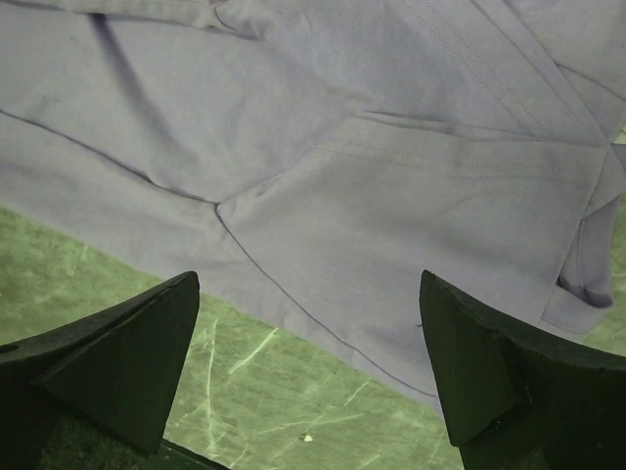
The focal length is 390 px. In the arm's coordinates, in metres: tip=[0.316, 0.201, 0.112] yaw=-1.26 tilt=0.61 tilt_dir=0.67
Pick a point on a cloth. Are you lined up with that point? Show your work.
Cloth: at (307, 154)
Spot straight below the gripper: (351, 216)
Gap right in the image ≈ -0.028 m
Gap up in the image ≈ 0.037 m
Image right, in the arm's axes = (cos(yaw), sin(yaw)) = (cos(-1.26), sin(-1.26)) = (0.306, -0.952)
Image up, in the arm's axes = (-sin(yaw), cos(yaw)) = (0.952, 0.306)
Move = gap right · image right + gap up · image up = -0.028 · (0.306, -0.952) + 0.037 · (0.952, 0.306) = (0.027, 0.038) m
New position = tip + move = (0.316, 0.201) + (0.027, 0.038) = (0.343, 0.239) m
Distance to move = √(0.027² + 0.038²) = 0.047 m
Lined up (within 0.02 m)? 0.047 ≥ 0.02, so no
